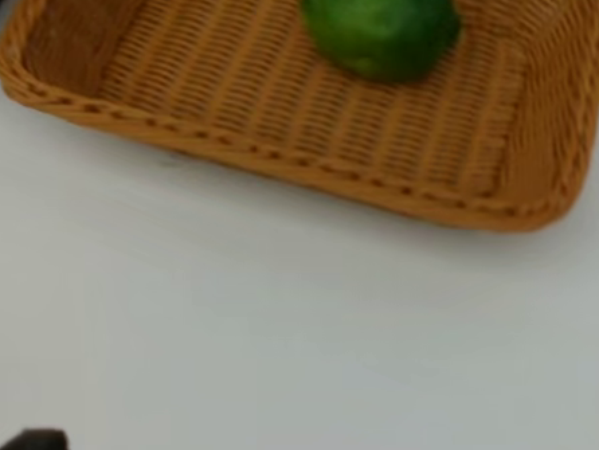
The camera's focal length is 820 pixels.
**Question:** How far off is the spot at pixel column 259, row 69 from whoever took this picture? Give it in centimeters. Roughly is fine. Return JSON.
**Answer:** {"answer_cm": 51}

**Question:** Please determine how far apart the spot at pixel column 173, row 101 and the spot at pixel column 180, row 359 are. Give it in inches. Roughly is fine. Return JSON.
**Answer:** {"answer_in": 6}

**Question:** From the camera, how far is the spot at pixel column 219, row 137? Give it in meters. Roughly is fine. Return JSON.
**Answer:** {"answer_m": 0.41}

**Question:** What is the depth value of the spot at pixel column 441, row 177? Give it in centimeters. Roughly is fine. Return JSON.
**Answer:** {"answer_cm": 48}

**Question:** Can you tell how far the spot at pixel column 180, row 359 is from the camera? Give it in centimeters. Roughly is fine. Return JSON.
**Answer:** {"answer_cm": 42}

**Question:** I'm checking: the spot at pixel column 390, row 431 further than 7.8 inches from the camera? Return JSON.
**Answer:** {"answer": true}

